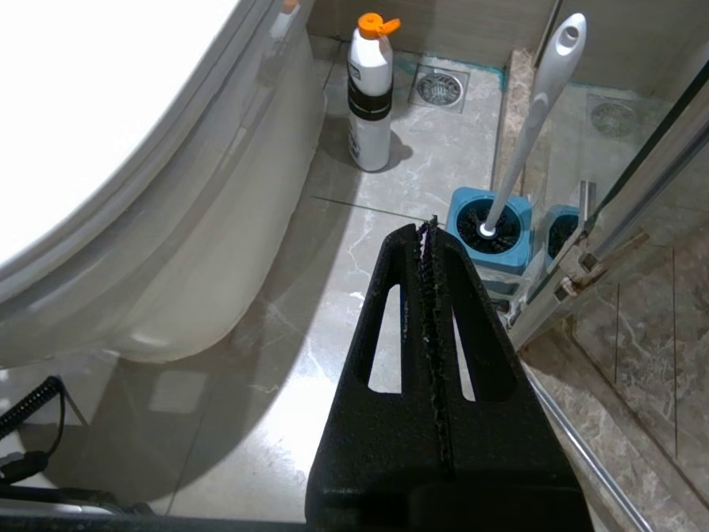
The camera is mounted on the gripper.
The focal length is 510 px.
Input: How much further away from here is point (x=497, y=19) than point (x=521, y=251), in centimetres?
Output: About 25.4 cm
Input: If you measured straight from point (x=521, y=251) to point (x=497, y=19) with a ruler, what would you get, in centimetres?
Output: About 45.8 cm
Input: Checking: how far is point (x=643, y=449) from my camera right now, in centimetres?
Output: About 57.6 cm
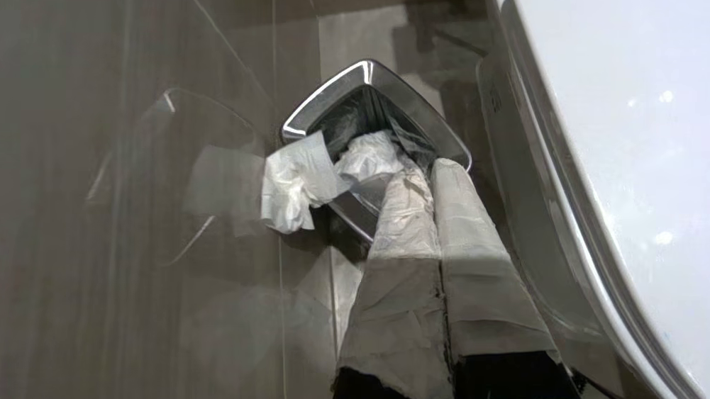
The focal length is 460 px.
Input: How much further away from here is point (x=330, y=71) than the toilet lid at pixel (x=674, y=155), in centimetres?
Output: About 65.7 cm
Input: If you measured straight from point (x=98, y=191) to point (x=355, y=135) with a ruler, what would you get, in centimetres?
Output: About 50.5 cm
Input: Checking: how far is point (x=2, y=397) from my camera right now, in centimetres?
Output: About 20.3 cm
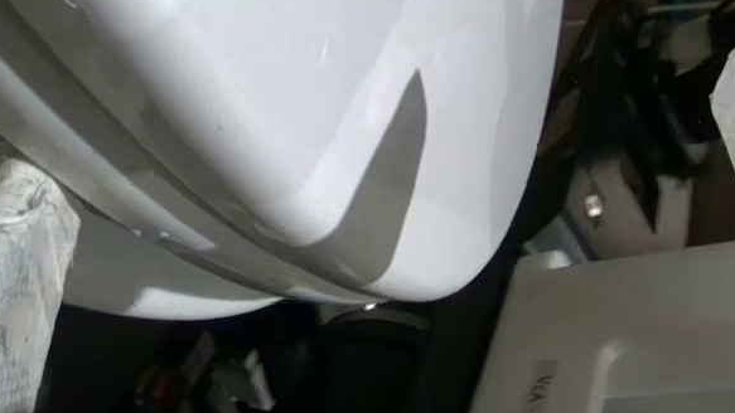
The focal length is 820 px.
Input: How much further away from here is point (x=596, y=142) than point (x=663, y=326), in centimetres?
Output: About 13.7 cm
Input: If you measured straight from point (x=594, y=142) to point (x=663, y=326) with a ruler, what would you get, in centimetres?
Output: About 15.9 cm
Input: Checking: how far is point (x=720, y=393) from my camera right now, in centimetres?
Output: About 34.0 cm
